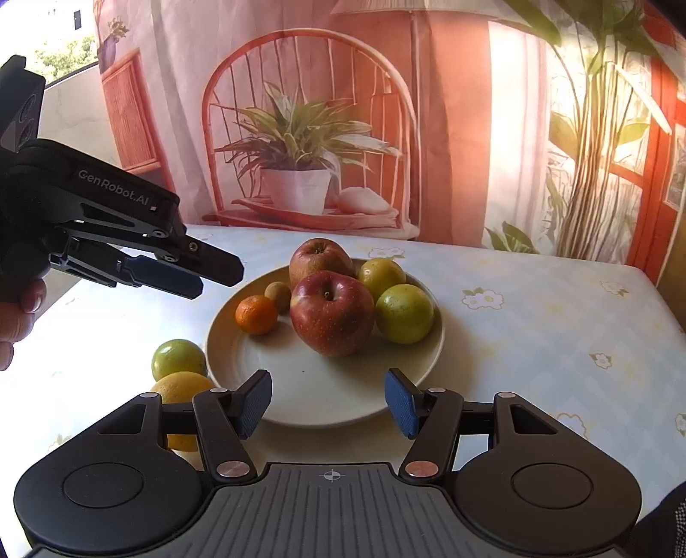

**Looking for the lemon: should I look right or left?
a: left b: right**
a: left

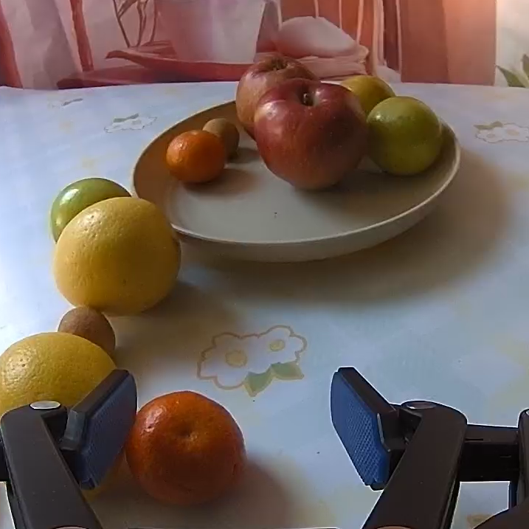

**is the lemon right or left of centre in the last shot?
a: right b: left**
b: left

